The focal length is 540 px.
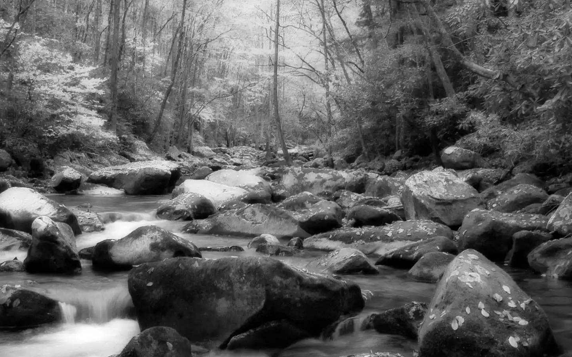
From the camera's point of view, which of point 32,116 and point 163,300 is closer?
point 163,300

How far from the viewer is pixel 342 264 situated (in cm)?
656

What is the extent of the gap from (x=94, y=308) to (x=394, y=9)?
16.4 metres

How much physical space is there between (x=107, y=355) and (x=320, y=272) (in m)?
2.65

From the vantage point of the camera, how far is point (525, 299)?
12.3 feet

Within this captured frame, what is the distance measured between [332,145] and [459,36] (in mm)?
8484

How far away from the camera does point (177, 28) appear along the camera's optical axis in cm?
3061

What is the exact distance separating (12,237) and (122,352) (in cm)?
457

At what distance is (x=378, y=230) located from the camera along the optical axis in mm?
7981

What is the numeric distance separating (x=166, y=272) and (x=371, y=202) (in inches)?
248

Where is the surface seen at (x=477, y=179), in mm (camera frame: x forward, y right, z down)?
(12121, 4304, 17)

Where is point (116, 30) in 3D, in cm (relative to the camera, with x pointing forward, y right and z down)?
(2285, -724, -636)

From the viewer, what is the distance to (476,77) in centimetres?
1456

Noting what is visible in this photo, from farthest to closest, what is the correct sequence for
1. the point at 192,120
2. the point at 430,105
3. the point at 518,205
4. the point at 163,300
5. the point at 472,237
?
the point at 192,120 > the point at 430,105 > the point at 518,205 > the point at 472,237 > the point at 163,300

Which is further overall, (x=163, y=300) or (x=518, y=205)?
(x=518, y=205)

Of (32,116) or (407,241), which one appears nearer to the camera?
(407,241)

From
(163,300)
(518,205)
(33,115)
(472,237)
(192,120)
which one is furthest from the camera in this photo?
(192,120)

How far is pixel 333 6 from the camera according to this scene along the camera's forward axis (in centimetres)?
2227

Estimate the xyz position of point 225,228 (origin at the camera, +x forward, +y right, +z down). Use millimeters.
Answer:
(9416, -1065, 878)

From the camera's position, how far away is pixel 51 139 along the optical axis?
62.7 ft

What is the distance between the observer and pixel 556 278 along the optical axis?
6146 mm

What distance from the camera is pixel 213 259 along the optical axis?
4.83 metres

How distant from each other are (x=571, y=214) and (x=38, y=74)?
17.0m
